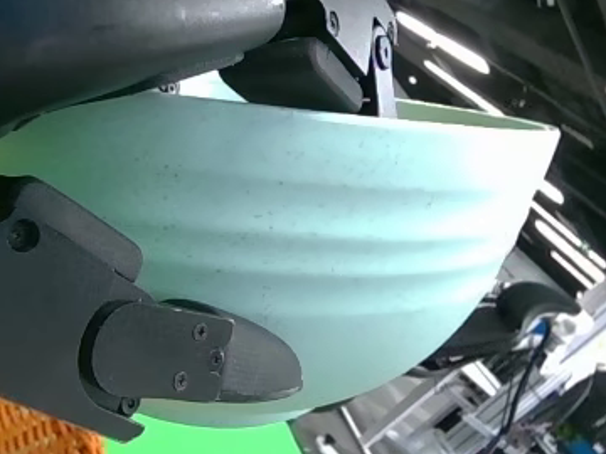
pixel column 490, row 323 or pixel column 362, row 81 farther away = pixel column 490, row 323
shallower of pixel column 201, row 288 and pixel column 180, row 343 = pixel column 180, row 343
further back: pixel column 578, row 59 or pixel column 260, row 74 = pixel column 578, row 59
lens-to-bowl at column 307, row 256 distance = 5.4 inches
